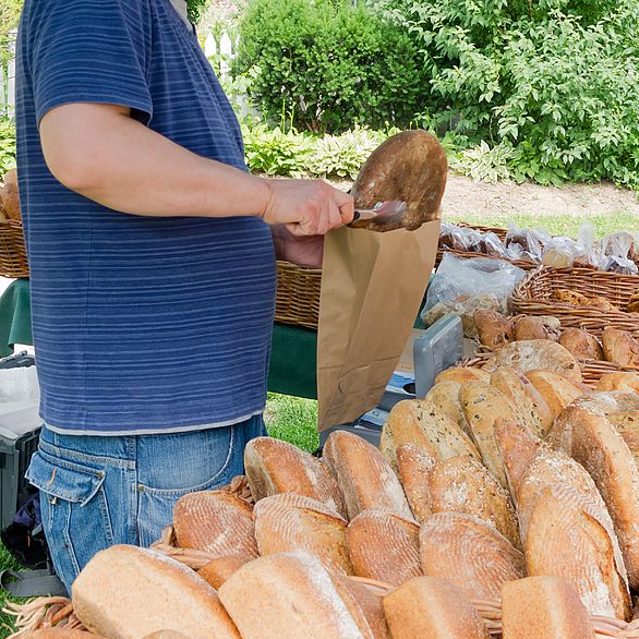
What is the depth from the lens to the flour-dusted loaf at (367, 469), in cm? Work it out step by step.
Opposite edges: (330, 433), (412, 519)
Real span parallel to the image plane ≈ 16.6 cm
Span in the image = √((412 - 330)² + (519 - 433)²) = 119 px
Focal length ≈ 860 px
Depth = focal length × real span / span in the image = 860 × 16.6 / 119 = 120.0 cm
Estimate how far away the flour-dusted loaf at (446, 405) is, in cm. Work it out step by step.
Opposite edges: (426, 395), (466, 428)
Real span parallel to the image plane ≈ 9.2 cm
Span in the image = √((466 - 426)² + (428 - 395)²) = 52 px
Depth = focal length × real span / span in the image = 860 × 9.2 / 52 = 152.2 cm
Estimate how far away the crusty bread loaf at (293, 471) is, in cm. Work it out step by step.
Opposite edges: (244, 466), (336, 481)
Real span parallel to the image plane ≈ 13.2 cm
Span in the image = √((336 - 244)² + (481 - 466)²) = 93 px
Depth = focal length × real span / span in the image = 860 × 13.2 / 93 = 122.1 cm
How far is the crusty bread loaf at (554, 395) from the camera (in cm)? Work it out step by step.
Opposite edges: (526, 372), (557, 415)
Real span parallel to the image plane ≈ 9.9 cm
Span in the image = √((557 - 526)² + (415 - 372)²) = 53 px
Depth = focal length × real span / span in the image = 860 × 9.9 / 53 = 160.6 cm
